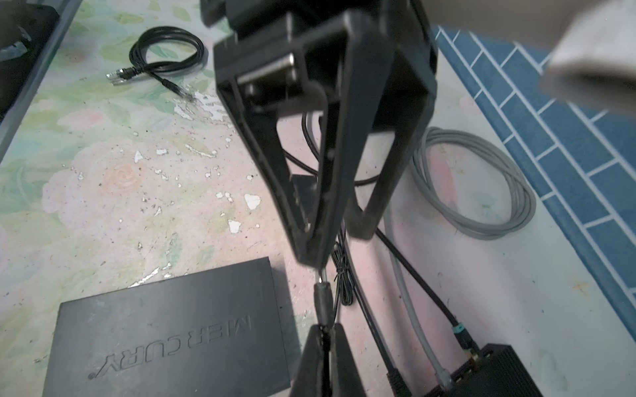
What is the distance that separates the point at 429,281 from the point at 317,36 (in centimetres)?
27.4

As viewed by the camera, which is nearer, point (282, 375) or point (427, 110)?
point (427, 110)

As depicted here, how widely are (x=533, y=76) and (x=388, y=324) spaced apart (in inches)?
19.05

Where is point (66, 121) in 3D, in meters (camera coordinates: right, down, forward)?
(-0.305, -0.096, 0.265)

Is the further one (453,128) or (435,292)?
(453,128)

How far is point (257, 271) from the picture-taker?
0.688 feet

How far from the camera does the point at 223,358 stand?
0.177 metres

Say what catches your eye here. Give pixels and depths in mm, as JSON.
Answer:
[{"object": "plug", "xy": [323, 299], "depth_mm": 88}]

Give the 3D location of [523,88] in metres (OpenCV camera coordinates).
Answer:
(0.373, -0.208, 0.418)

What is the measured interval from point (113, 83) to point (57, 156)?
4.72 inches

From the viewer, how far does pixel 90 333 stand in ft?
0.550

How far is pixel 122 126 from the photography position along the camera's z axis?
277mm

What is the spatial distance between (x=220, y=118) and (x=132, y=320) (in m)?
0.242

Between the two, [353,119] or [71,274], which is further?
[71,274]

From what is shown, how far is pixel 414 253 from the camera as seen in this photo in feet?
0.922

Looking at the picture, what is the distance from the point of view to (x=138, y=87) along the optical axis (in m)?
0.308

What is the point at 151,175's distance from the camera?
256 millimetres

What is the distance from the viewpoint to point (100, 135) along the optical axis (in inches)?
10.46
